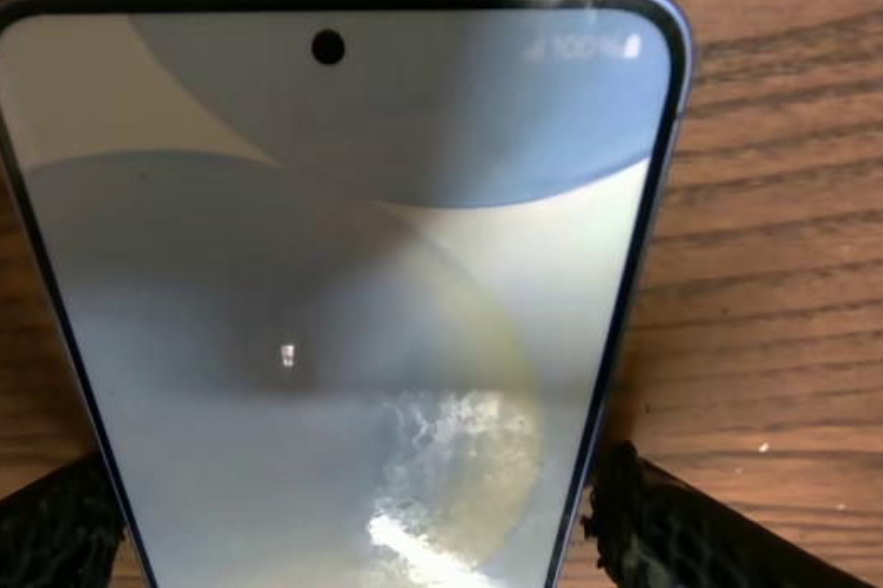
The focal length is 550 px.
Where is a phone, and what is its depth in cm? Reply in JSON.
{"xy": [338, 175], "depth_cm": 6.4}
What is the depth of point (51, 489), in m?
0.07
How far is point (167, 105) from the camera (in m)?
0.06
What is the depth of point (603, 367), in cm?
7.8
